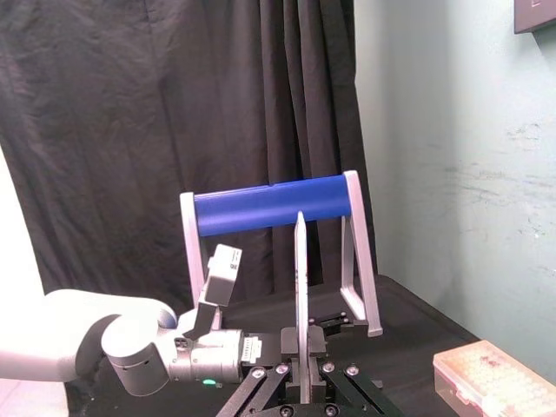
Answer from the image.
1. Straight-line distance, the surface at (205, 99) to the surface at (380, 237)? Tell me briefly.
I get 34.2 inches.
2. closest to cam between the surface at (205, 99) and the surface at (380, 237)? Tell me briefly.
the surface at (205, 99)
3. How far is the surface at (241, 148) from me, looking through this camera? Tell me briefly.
Estimated at 46.6 inches.
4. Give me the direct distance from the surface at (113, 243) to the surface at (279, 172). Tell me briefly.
The distance is about 30.2 inches.
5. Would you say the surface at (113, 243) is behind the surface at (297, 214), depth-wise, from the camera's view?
yes
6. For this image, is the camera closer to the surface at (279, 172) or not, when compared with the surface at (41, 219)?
yes
